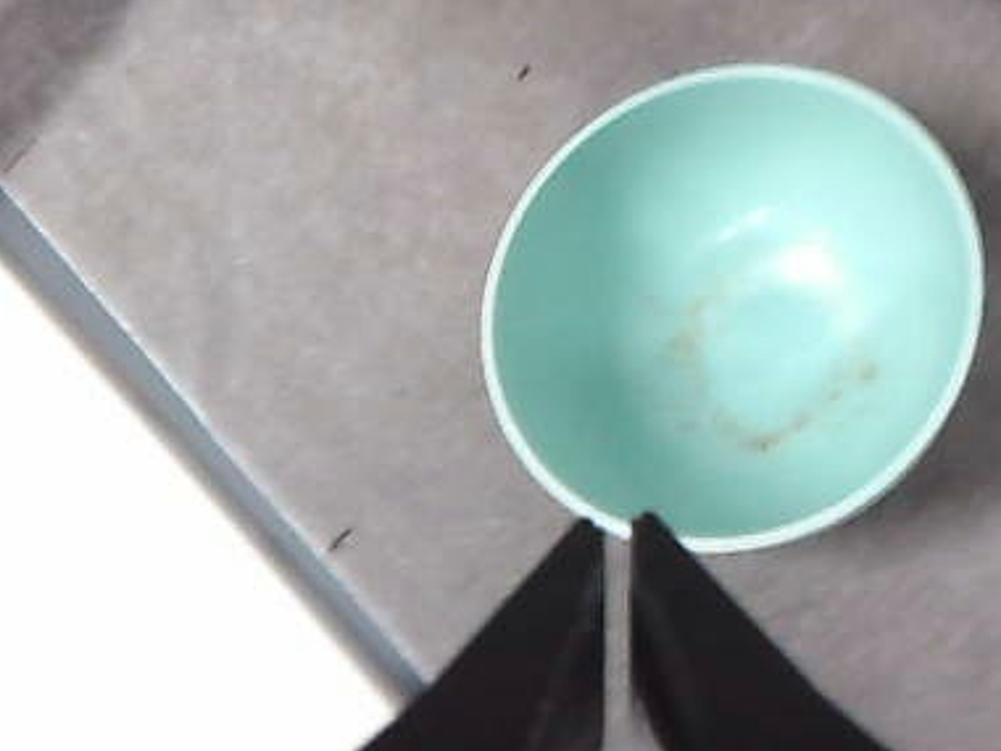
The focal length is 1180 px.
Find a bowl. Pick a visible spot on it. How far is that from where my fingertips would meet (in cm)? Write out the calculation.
Where the fingertips would meet: pixel (620, 556), depth ≈ 12.3 cm
Bowl: pixel (733, 314), depth ≈ 33.4 cm
Forward = object depth − fingertip depth = 33.4 − 12.3 = 21.1 cm
Right of the fingertips ≈ 3.4 cm
Down from the fingertips ≈ -1.7 cm
Total distance = √(forward² + right² + down²) = √(21.1² + 3.4² + (-1.7)²) = 21.4 cm
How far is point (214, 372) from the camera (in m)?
0.39
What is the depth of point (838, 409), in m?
0.31
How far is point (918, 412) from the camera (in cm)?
27.9
